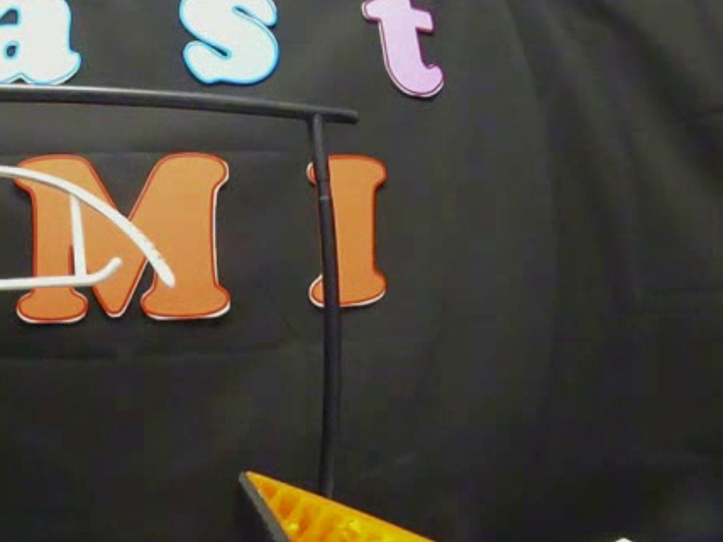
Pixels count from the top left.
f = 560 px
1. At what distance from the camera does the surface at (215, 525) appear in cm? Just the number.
95.2
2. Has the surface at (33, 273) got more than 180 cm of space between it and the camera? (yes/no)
No.
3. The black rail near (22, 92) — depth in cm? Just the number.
35.8
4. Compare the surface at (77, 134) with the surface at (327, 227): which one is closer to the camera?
surface at (327, 227)
